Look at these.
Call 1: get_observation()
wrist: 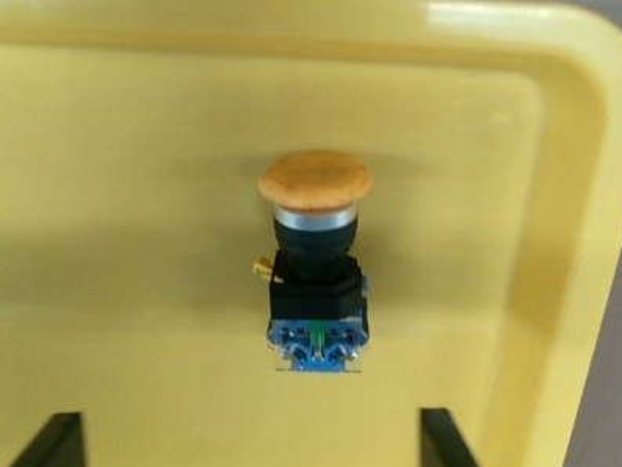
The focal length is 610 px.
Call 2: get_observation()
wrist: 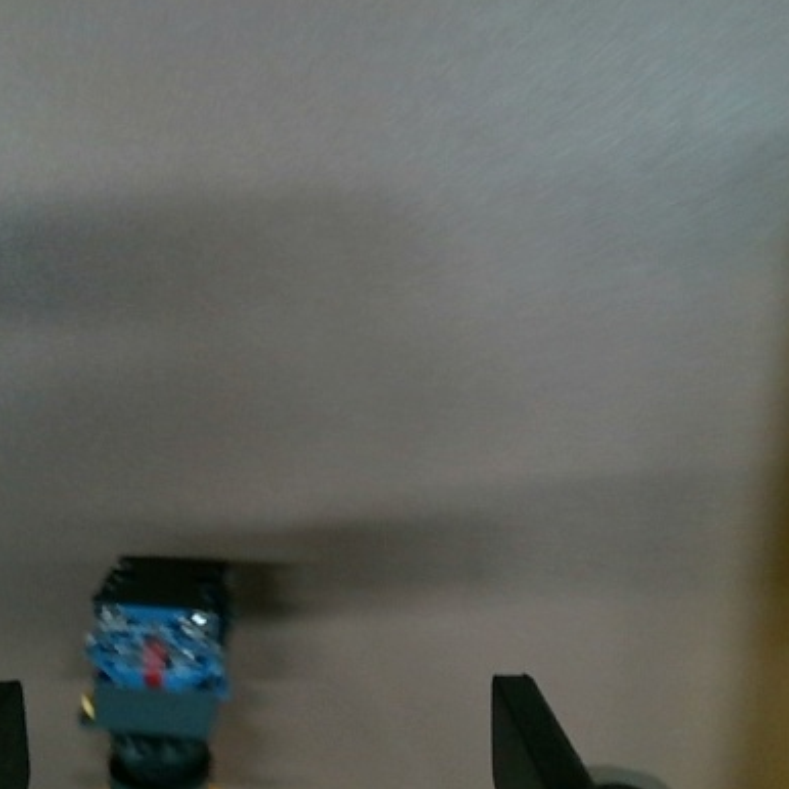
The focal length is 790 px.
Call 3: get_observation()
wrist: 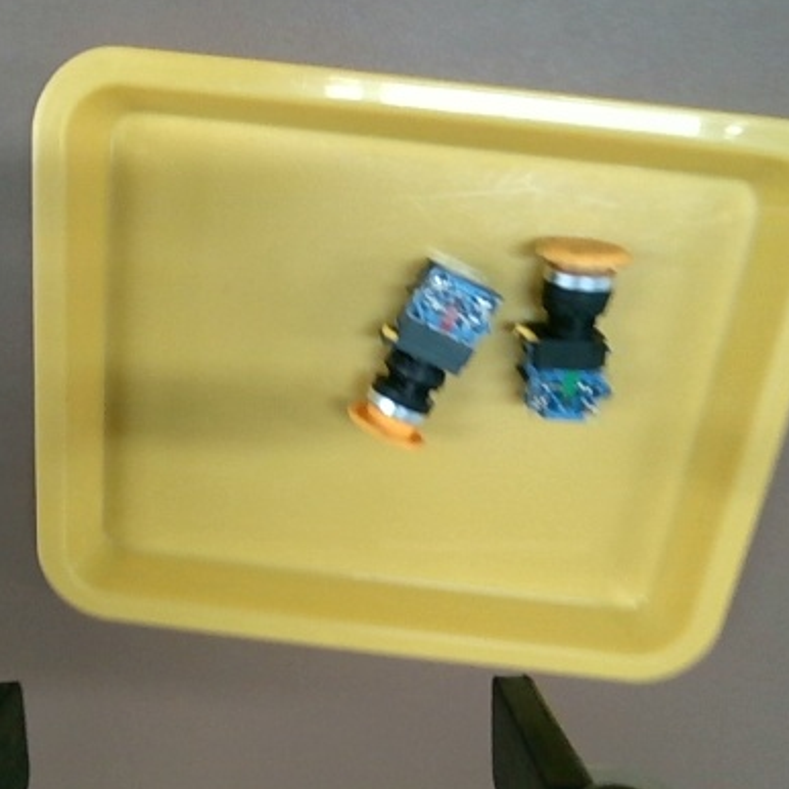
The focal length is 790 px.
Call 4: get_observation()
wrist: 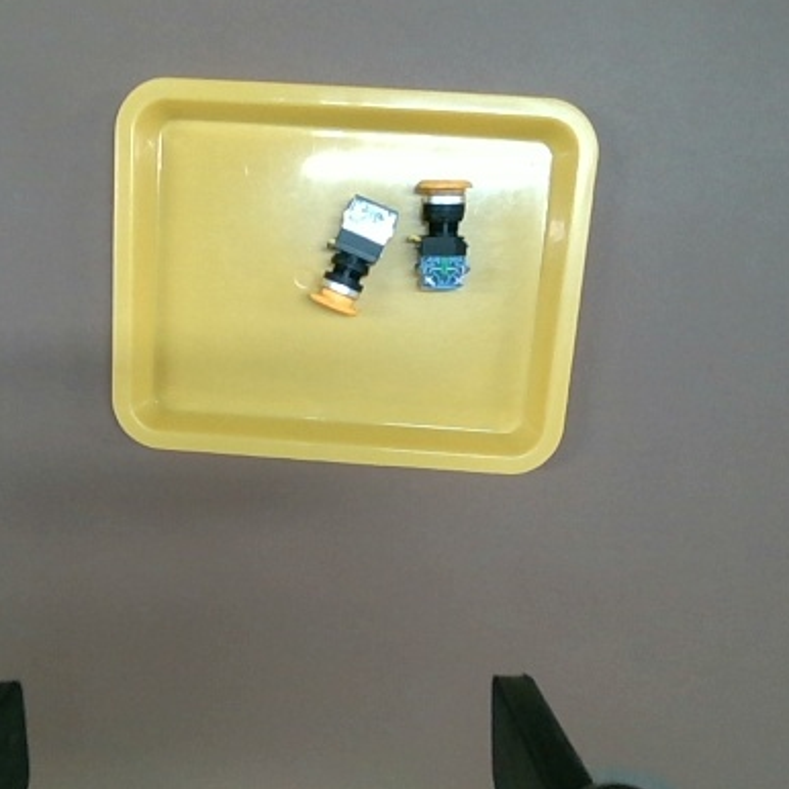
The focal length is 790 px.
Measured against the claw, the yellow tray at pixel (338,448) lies right.
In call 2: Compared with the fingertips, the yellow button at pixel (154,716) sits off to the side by 1.2 in left.
